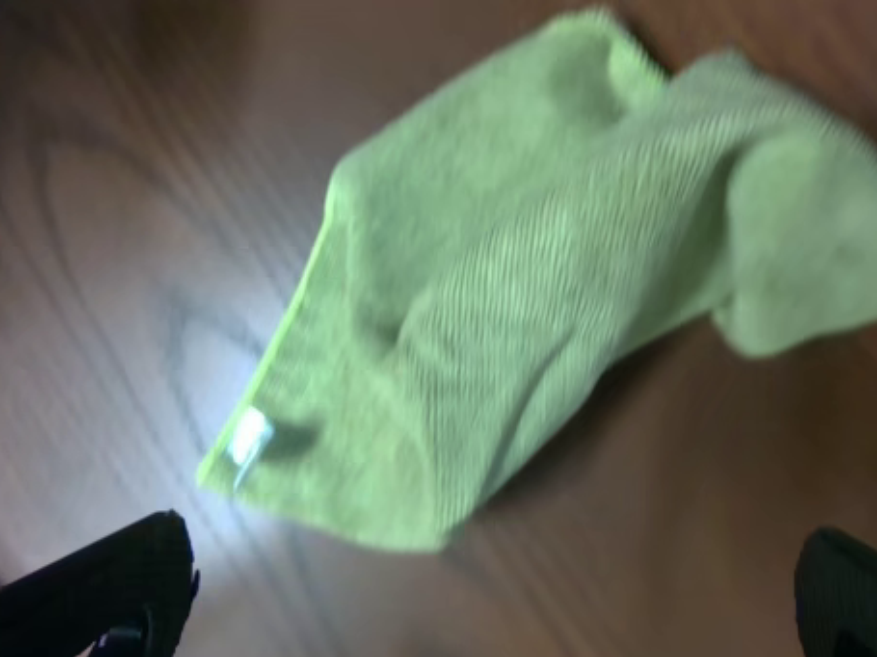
> To center the duller green cloth at (592, 201) on the gripper's axis, what sideways and vertical motion is required?
Right by 29 millimetres; up by 34 millimetres
> How much more must the gripper move forward for its fingers to be level with the duller green cloth at (592, 201)?
110 millimetres
